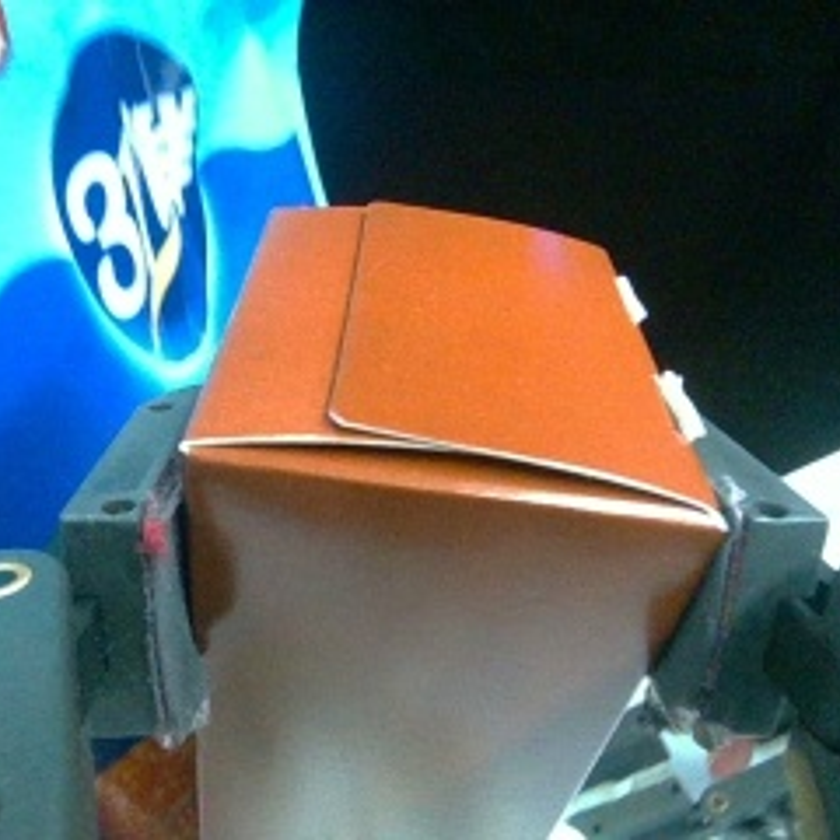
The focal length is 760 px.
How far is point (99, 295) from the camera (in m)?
0.131
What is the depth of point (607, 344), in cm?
9.9
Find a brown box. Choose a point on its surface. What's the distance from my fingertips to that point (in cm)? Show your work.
Where the fingertips would meet: pixel (400, 471), depth ≈ 11.4 cm
Brown box: pixel (456, 523), depth ≈ 7.6 cm
Forward = object depth − fingertip depth = 7.6 − 11.4 = -3.8 cm
Right of the fingertips ≈ 0.2 cm
Down from the fingertips ≈ 0.3 cm
Total distance = √(forward² + right² + down²) = √((-3.8)² + 0.2² + 0.3²) = 3.8 cm
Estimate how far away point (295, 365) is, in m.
0.088
